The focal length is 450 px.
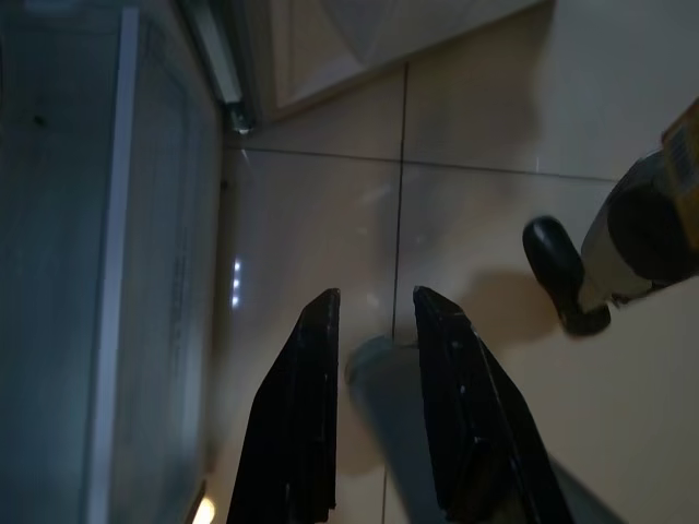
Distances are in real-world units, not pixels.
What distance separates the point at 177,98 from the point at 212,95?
0.115 m

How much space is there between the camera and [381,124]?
63.5 cm

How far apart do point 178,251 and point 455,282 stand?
1.258 ft

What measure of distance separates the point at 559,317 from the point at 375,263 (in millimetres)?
300

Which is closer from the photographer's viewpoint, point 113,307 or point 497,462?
point 497,462

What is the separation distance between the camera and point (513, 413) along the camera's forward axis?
0.237 ft

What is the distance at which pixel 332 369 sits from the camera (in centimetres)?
8.2

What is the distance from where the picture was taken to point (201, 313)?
51.8 cm

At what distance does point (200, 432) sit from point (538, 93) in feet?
2.215

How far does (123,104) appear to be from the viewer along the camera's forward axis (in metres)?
0.283

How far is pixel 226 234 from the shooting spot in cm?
57.6

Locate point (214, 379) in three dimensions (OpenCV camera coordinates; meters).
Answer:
(-0.171, 0.147, 0.541)

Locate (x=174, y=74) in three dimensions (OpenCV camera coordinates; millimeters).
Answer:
(-153, -158, 373)

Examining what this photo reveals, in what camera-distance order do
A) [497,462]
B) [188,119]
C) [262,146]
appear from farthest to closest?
[262,146] → [188,119] → [497,462]

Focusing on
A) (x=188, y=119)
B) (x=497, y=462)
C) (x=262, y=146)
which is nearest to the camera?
(x=497, y=462)

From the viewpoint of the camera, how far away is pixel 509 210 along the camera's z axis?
655 mm

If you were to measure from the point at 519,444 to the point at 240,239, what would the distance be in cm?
54.6

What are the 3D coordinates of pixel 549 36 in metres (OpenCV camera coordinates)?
(0.305, -0.348, 0.681)

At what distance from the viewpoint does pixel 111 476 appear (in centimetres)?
28.6

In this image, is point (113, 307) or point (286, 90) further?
point (286, 90)

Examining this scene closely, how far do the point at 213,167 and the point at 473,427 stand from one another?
53.5 cm

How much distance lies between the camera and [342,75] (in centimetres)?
56.3

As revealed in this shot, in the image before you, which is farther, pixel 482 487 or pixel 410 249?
pixel 410 249
